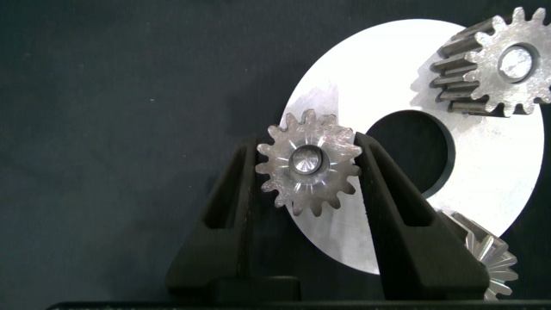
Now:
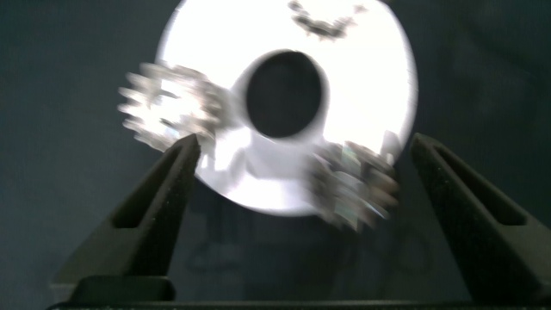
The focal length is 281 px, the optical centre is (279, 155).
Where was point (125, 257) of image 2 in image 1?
on the gripper
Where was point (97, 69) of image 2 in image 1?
[227, 83]
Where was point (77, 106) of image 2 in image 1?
[194, 115]
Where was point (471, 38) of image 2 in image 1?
out of view
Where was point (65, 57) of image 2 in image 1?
[197, 64]
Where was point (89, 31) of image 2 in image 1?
[231, 43]
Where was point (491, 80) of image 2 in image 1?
out of view
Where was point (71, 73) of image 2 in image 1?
[198, 81]
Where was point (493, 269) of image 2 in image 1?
on the gripper
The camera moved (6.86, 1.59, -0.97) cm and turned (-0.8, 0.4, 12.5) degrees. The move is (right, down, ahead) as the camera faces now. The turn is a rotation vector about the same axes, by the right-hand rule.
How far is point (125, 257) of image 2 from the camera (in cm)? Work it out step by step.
Same point in image 1: it moves with the camera, so can't triangulate
Estimated depth ~ 6.7 cm
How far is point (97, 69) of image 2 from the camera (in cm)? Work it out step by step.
Same point in image 1: (227, 83)
Lens distortion: small
Without the rotation = (227, 83) rotated by (0.8, -0.4, -12.5) degrees = (210, 92)
Disparity in x = 210 - 97 = 113 px
Pixels from centre = 210 - 279 = -69 px
Depth = (focal length * move right - pixels from centre * move ahead) / disparity = (281 * 6.86 - (-69) * (-0.97)) / 113 = (1927.66 - 66.93) / 113 = 1860.73 / 113 = 16.5 cm
